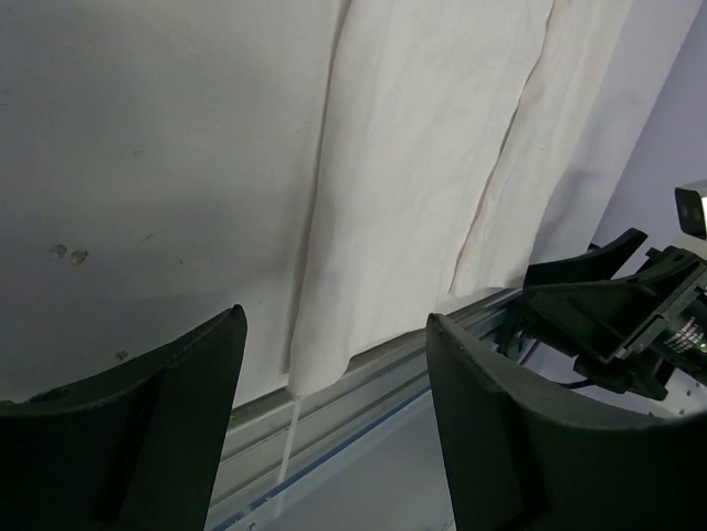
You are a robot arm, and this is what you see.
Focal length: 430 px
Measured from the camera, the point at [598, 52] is 31 cm away.
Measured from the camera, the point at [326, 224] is 18 cm away.
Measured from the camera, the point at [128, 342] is 14 cm away.
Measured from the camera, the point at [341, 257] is 20 cm away.
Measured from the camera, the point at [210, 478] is 12 cm away.
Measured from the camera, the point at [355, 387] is 27 cm away.
